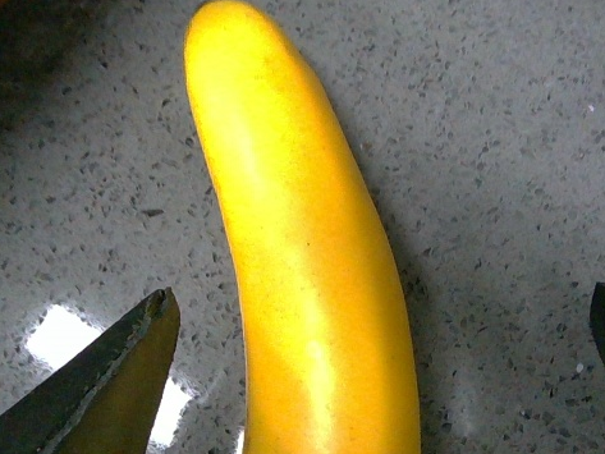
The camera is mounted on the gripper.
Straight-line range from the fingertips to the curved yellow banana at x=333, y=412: 28 millimeters.
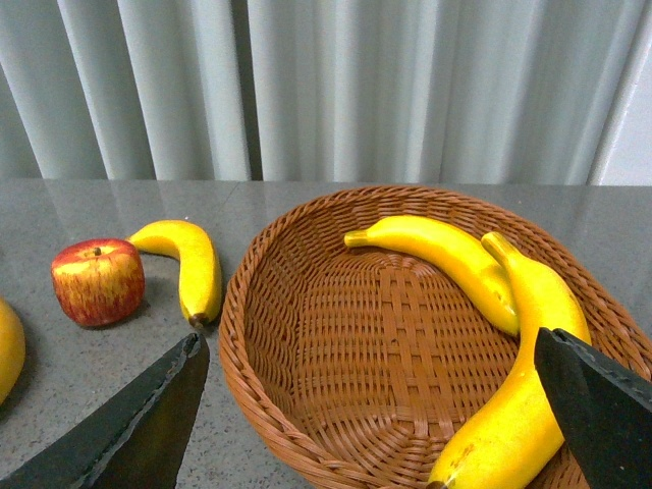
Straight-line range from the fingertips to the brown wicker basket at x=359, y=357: 206 millimeters.
